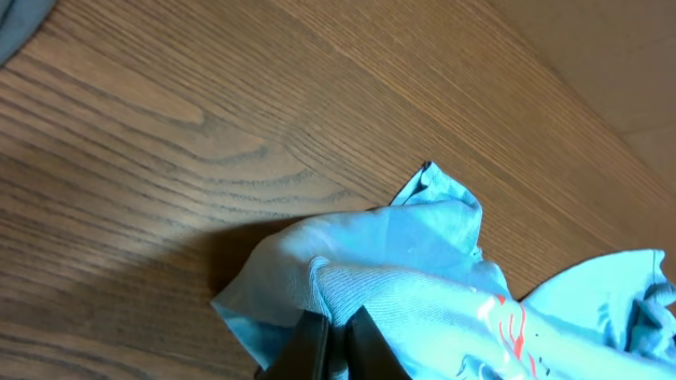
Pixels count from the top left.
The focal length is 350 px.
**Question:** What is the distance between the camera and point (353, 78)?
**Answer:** 0.249 metres.

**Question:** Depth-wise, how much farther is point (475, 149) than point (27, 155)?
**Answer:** 0.154 metres.

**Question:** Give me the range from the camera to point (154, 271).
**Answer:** 0.170 metres.

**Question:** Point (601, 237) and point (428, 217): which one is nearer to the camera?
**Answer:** Point (428, 217).

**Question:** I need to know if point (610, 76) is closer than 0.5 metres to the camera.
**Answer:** Yes.

